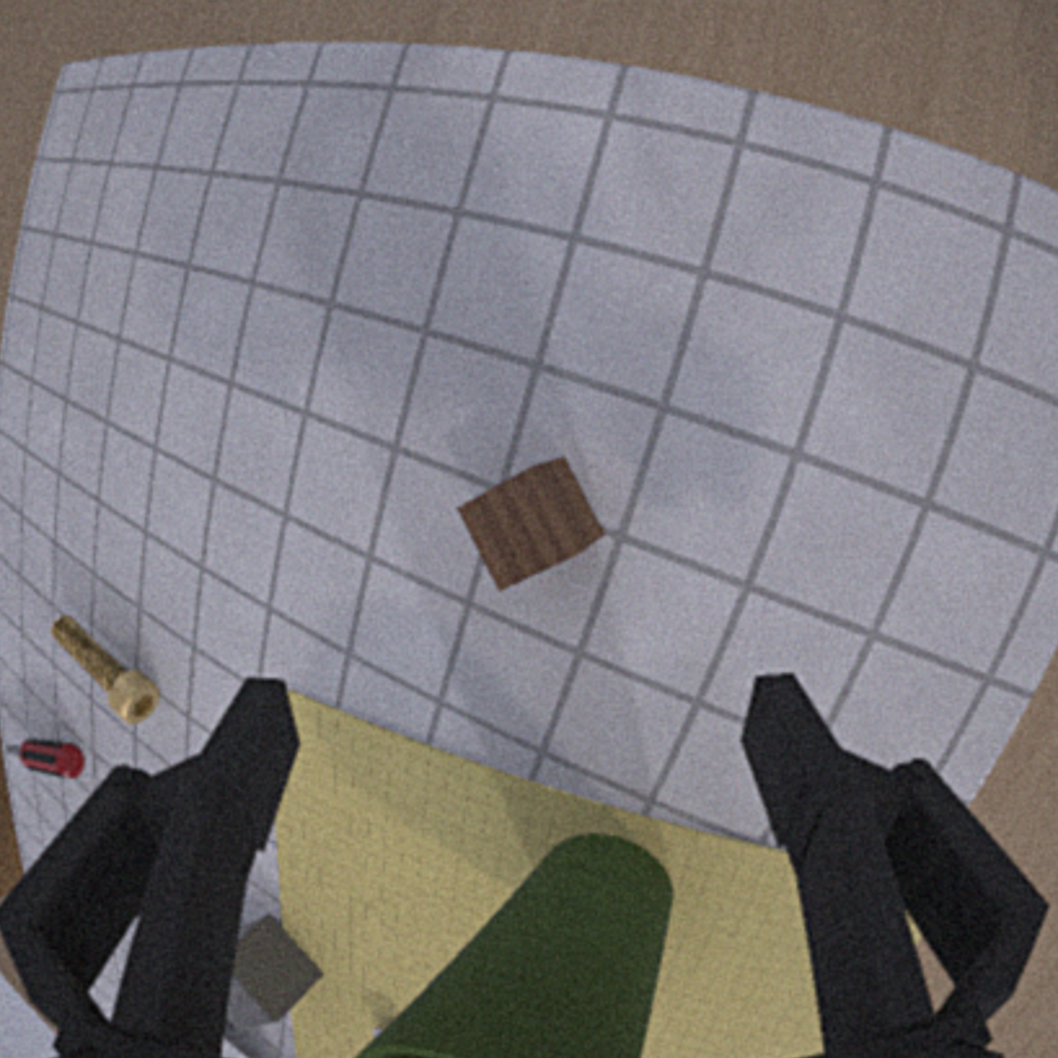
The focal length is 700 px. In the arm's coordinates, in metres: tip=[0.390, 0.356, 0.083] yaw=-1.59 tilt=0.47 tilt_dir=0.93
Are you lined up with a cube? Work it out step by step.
Cube: at (531, 521)
Spot straight below the gripper: (621, 604)
Gap right in the image: about -0.020 m
Gap up in the image: about 0.030 m
Image right, in the arm's axes = (cos(yaw), sin(yaw)) = (cos(-1.59), sin(-1.59)) = (-0.019, -1.000)
Image up, in the arm's axes = (-sin(yaw), cos(yaw)) = (1.000, -0.019)
Move = gap right * image right + gap up * image up = -0.020 * (-0.019, -1.000) + 0.030 * (1.000, -0.019) = (0.030, 0.019) m
New position = tip + move = (0.390, 0.356) + (0.030, 0.019) = (0.420, 0.375) m
Length of the move = sqrt(0.030^2 + 0.019^2) = 0.036 m
Lined up (within 0.02 m)? 0.036 >= 0.02, so no
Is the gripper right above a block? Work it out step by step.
Block: at (267, 973)
Spot straight below the gripper: (621, 604)
Gap right in the image: about -0.155 m
Gap up in the image: about -0.207 m
Image right, in the arm's axes = (cos(yaw), sin(yaw)) = (cos(-1.59), sin(-1.59)) = (-0.019, -1.000)
Image up, in the arm's axes = (-sin(yaw), cos(yaw)) = (1.000, -0.019)
Move = gap right * image right + gap up * image up = -0.155 * (-0.019, -1.000) + (-0.207) * (1.000, -0.019) = (-0.204, 0.159) m
New position = tip + move = (0.390, 0.356) + (-0.204, 0.159) = (0.186, 0.515) m
Length of the move = sqrt((-0.204)^2 + 0.159^2) = 0.259 m
Lined up (within 0.02 m)? 0.259 >= 0.02, so no
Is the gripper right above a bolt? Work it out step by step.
Bolt: at (117, 681)
Spot straight below the gripper: (621, 604)
Gap right in the image: about -0.231 m
Gap up in the image: about -0.064 m
Image right, in the arm's axes = (cos(yaw), sin(yaw)) = (cos(-1.59), sin(-1.59)) = (-0.019, -1.000)
Image up, in the arm's axes = (-sin(yaw), cos(yaw)) = (1.000, -0.019)
Move = gap right * image right + gap up * image up = -0.231 * (-0.019, -1.000) + (-0.064) * (1.000, -0.019) = (-0.060, 0.232) m
New position = tip + move = (0.390, 0.356) + (-0.060, 0.232) = (0.330, 0.588) m
Length of the move = sqrt((-0.060)^2 + 0.232^2) = 0.240 m
Lined up (within 0.02 m)? 0.240 >= 0.02, so no
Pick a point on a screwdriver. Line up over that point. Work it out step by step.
Screwdriver: at (50, 756)
Spot straight below the gripper: (621, 604)
Gap right in the image: about -0.325 m
Gap up in the image: about -0.138 m
Image right, in the arm's axes = (cos(yaw), sin(yaw)) = (cos(-1.59), sin(-1.59)) = (-0.019, -1.000)
Image up, in the arm's axes = (-sin(yaw), cos(yaw)) = (1.000, -0.019)
Move = gap right * image right + gap up * image up = -0.325 * (-0.019, -1.000) + (-0.138) * (1.000, -0.019) = (-0.132, 0.328) m
New position = tip + move = (0.390, 0.356) + (-0.132, 0.328) = (0.258, 0.684) m
Length of the move = sqrt((-0.132)^2 + 0.328^2) = 0.354 m
Lined up to begin with (within 0.02 m)? 0.354 >= 0.02, so no
